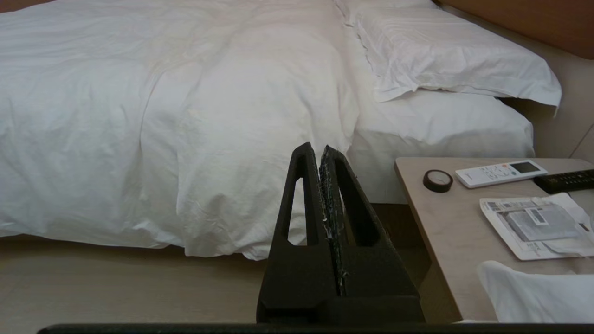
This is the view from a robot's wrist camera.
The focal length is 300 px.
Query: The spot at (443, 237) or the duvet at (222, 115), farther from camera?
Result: duvet at (222, 115)
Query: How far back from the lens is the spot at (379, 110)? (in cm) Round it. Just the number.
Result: 73
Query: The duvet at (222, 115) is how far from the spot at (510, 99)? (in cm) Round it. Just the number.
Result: 78
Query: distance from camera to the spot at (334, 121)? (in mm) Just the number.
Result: 646
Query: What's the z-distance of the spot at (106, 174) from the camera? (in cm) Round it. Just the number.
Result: 73
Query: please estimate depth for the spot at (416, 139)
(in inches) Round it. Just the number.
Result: 28
